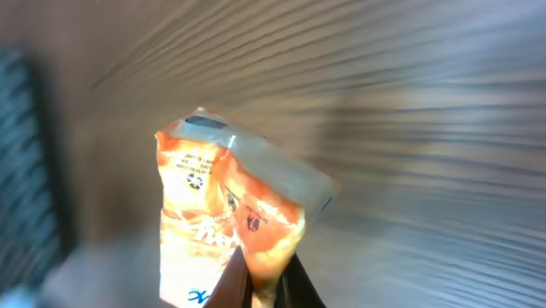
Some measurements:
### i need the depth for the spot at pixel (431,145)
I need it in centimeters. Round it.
That's 15 cm.

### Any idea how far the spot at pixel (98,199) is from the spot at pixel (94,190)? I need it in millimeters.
Best guess: 15 mm.

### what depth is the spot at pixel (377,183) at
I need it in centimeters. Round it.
Approximately 17 cm.

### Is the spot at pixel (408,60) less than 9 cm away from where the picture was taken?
Nope.

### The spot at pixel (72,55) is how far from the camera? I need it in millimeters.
Close to 363 mm.

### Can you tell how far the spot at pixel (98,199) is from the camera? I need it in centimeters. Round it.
Maybe 40 cm.

